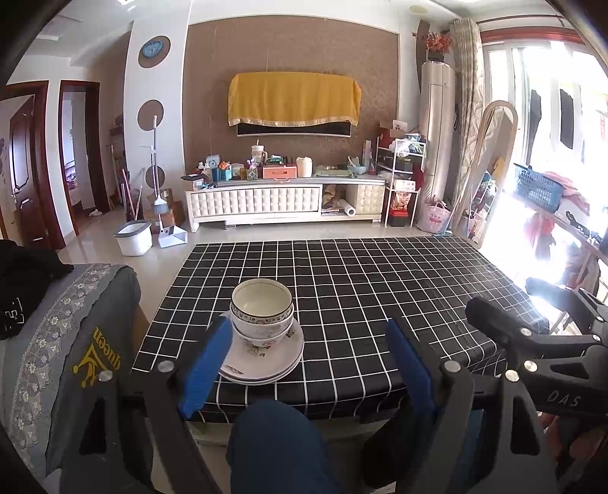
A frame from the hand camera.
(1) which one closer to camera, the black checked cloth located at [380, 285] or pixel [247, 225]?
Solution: The black checked cloth located at [380, 285]
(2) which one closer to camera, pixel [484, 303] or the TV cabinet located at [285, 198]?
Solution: Pixel [484, 303]
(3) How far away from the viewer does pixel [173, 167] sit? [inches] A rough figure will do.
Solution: 74 in
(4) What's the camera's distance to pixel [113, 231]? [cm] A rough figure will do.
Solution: 191 cm
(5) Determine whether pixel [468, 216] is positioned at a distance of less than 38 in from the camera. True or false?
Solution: False
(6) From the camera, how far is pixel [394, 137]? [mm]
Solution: 1822 mm
